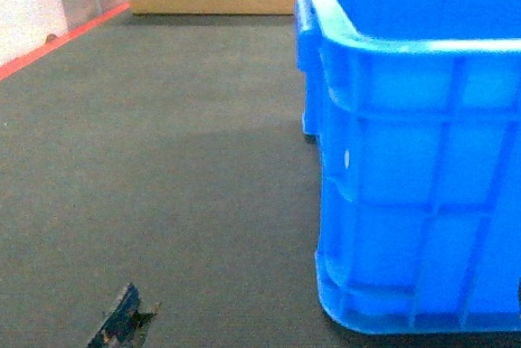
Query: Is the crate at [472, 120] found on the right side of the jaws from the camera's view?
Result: yes
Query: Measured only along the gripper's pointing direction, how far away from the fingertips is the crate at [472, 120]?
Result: 10.3 centimeters
